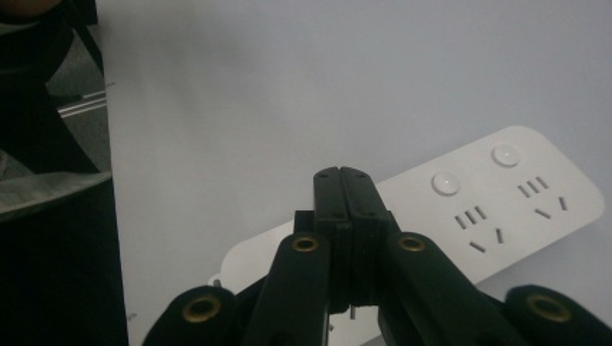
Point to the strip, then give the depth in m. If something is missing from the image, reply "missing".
<520, 195>, 0.172 meters
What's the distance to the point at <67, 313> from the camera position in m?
0.216 meters
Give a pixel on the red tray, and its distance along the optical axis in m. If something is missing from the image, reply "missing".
missing
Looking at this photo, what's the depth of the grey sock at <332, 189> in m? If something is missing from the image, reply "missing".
missing
